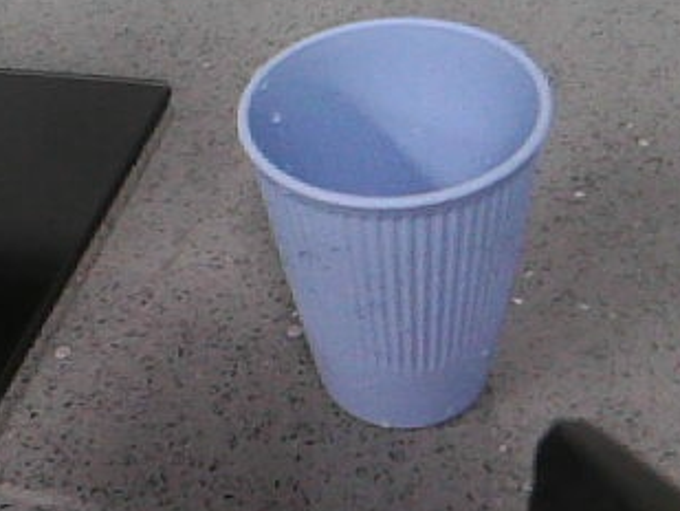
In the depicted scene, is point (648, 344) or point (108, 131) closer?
point (648, 344)

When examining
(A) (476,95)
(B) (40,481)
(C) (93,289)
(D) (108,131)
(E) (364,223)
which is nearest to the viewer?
(E) (364,223)

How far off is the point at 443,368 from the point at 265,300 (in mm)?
91

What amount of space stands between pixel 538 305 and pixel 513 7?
0.18 m

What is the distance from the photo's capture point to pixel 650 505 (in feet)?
0.31

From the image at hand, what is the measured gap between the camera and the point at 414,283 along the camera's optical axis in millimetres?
282

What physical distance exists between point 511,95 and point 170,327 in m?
0.15

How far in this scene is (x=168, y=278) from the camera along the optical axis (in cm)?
39.7

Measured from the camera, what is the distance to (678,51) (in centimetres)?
47.3

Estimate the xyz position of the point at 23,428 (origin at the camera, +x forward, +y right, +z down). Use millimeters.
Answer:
(351, -105, 57)

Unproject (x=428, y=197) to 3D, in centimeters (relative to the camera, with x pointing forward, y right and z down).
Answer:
(25.9, 2.1, -1.4)

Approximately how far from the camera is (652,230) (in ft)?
1.31

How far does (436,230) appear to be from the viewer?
267mm

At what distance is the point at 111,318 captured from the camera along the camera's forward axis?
385 millimetres

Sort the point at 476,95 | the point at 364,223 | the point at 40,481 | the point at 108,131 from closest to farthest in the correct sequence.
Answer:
the point at 364,223
the point at 476,95
the point at 40,481
the point at 108,131

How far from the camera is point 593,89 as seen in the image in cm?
45.8

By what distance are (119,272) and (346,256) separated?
151mm

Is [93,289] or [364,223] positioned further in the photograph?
[93,289]

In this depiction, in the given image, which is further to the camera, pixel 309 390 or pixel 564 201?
pixel 564 201

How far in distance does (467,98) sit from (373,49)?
0.03 metres

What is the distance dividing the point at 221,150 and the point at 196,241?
0.181 ft

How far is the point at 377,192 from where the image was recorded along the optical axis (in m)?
0.35

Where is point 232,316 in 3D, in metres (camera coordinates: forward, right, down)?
(0.382, -0.038, 0.022)
